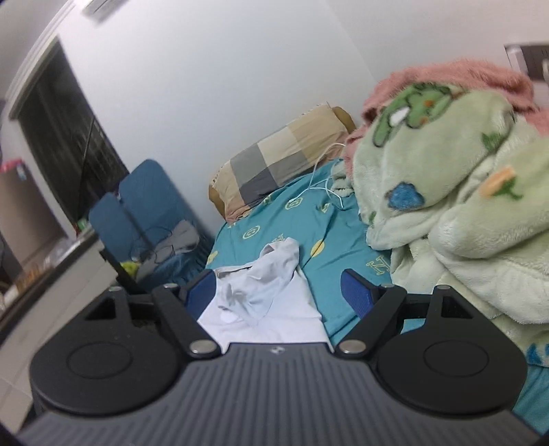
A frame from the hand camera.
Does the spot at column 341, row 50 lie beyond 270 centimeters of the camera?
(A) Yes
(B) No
(B) No
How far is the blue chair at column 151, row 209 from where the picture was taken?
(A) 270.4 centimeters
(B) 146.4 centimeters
(B) 146.4 centimeters
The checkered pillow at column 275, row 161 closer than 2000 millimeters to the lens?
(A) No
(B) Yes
(B) Yes
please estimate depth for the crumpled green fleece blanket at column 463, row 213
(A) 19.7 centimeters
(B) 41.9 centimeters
(A) 19.7 centimeters
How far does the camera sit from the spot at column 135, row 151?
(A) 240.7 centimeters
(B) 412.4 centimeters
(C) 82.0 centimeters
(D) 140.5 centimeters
(D) 140.5 centimeters
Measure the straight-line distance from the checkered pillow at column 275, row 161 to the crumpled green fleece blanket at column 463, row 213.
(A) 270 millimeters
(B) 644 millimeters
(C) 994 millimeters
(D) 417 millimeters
(C) 994 millimeters
